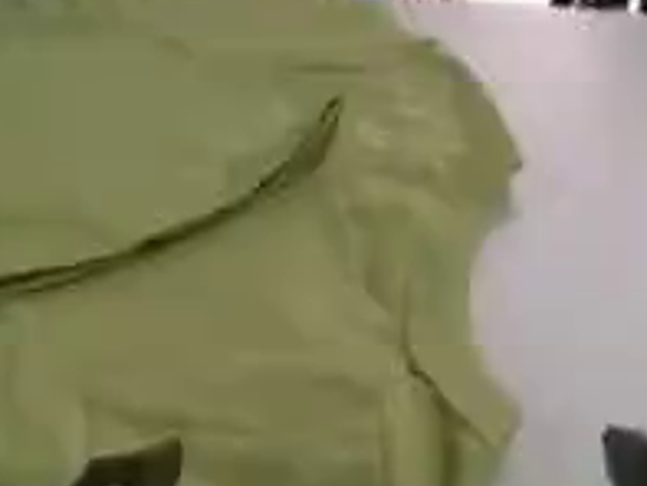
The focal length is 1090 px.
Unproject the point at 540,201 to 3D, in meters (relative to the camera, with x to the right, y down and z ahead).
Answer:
(0.072, -0.014, 0.360)

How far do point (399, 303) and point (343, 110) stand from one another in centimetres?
12.7

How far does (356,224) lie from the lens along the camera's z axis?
347mm

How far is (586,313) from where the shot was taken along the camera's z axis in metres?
0.31

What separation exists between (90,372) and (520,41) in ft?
0.90

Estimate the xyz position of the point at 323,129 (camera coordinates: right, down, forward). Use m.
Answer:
(0.001, -0.040, 0.382)

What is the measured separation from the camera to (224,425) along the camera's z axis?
0.27 meters

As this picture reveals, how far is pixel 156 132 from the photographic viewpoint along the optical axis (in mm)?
402

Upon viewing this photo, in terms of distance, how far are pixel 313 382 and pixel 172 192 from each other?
11.0 cm

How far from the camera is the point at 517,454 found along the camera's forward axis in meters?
0.26

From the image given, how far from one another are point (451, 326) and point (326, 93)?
0.519 ft

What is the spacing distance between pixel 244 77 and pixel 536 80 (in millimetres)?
120

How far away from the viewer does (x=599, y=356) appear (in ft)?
0.95

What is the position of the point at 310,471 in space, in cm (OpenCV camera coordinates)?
(-0.3, 5.3, 25.2)

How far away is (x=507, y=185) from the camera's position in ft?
1.21

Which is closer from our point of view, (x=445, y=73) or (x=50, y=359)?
(x=50, y=359)

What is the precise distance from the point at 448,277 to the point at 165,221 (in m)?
0.09

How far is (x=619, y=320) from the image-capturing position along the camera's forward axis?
30.3 cm

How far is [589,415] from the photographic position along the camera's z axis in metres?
0.27
